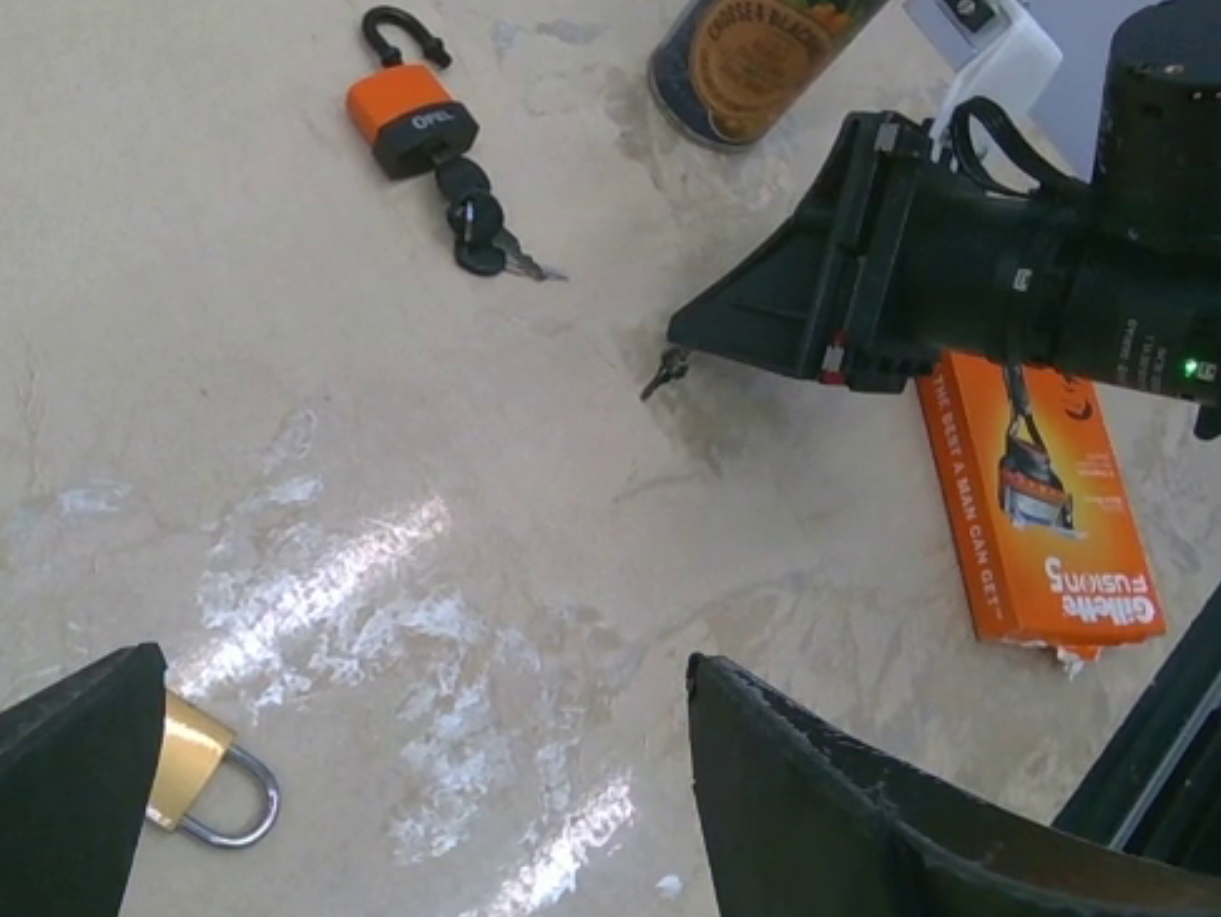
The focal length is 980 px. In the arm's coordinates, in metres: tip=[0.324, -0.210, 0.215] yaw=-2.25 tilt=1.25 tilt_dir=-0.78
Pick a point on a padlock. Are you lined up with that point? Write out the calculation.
Padlock: pixel (400, 109)
Where the gripper would land, going straight down: (257, 804)
Error right in the picture ≈ 0.033 m
Error up in the picture ≈ 0.282 m
Picture right, in the arm's axes = (cos(yaw), sin(yaw)) = (cos(-2.25), sin(-2.25)) = (-0.628, -0.778)
Picture up, in the arm's axes = (-sin(yaw), cos(yaw)) = (0.778, -0.628)
Move = error right × picture right + error up × picture up = 0.033 × (-0.628, -0.778) + 0.282 × (0.778, -0.628) = (0.199, -0.203) m
Goal = tip + move = (0.324, -0.210) + (0.199, -0.203) = (0.523, -0.413) m
Distance to move = √(0.199² + (-0.203)²) = 0.284 m
Lined up (within 0.02 m)? 0.284 ≥ 0.02, so no
